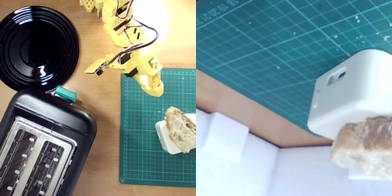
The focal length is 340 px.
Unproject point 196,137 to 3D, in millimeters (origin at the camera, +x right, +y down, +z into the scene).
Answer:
(-166, 68, 571)

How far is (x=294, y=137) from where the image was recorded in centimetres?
62.5

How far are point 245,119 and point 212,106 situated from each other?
6.3 centimetres

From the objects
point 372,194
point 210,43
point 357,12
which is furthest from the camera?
point 372,194

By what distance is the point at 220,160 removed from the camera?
1.963 ft

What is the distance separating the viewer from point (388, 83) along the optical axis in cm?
30.7

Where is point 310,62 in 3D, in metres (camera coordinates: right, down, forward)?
(0.019, -0.038, 0.367)

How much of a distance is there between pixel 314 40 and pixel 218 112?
0.317 metres

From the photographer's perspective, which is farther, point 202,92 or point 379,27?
point 202,92

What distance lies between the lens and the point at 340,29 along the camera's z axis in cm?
30.2

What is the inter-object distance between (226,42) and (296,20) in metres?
0.098

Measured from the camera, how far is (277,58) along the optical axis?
374mm

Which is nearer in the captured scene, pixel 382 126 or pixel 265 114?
pixel 382 126

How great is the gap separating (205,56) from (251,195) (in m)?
0.324

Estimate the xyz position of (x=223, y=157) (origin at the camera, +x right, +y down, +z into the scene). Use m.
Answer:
(-0.126, 0.105, 0.598)

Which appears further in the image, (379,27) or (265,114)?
(265,114)

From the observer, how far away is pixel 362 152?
308 mm

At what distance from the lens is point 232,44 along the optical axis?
0.367 m

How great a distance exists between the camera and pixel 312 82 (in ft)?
1.338

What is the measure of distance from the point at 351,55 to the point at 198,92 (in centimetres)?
28.4

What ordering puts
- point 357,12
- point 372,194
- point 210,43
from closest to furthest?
point 357,12 < point 210,43 < point 372,194

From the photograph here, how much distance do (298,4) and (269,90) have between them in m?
0.187

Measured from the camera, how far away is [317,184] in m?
0.588
